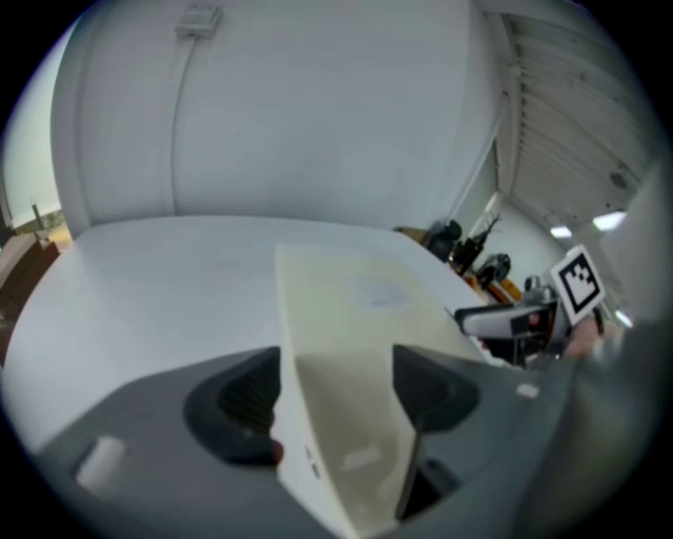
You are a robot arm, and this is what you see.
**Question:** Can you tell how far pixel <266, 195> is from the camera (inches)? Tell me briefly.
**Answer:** Maybe 17 inches.

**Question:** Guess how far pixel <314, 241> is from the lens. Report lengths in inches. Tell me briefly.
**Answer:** Close to 16 inches.

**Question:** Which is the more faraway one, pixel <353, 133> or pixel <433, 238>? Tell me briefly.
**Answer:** Probably pixel <433, 238>.

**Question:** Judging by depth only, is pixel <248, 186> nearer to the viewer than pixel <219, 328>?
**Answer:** no

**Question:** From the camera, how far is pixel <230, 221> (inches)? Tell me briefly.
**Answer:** 14 inches from the camera.

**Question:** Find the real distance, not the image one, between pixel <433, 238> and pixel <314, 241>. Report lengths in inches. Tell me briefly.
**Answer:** Around 53 inches, point to point.

